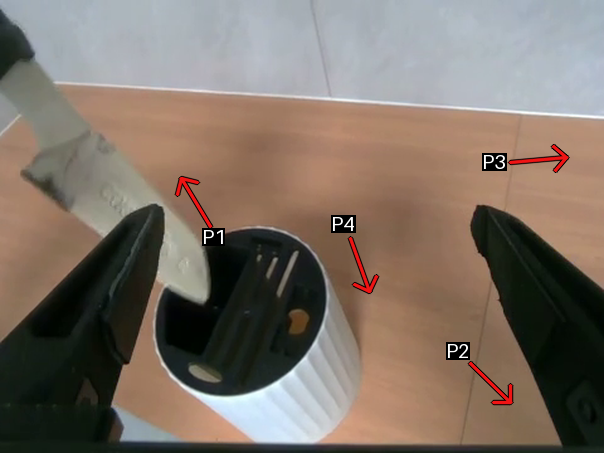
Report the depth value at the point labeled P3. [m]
The camera is 0.619 metres from the point labeled P3.
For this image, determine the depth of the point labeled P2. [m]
0.452 metres.
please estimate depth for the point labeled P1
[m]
About 0.780 metres.
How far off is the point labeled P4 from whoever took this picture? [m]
Depth: 0.561 metres.
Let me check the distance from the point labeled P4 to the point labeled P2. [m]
My estimate is 0.202 metres.
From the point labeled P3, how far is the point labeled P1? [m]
About 0.644 metres, straight-line.
